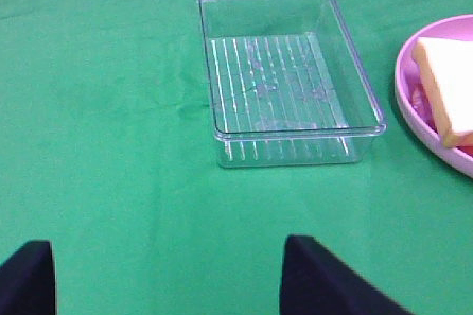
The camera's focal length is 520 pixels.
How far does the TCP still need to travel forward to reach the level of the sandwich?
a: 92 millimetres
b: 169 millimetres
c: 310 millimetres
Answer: c
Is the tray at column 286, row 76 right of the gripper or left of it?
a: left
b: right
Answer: b
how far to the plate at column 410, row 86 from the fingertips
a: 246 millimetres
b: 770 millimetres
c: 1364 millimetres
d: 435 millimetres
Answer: d
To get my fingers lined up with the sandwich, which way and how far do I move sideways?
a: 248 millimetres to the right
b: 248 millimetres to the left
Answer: a
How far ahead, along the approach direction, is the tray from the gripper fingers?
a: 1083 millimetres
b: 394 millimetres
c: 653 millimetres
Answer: b
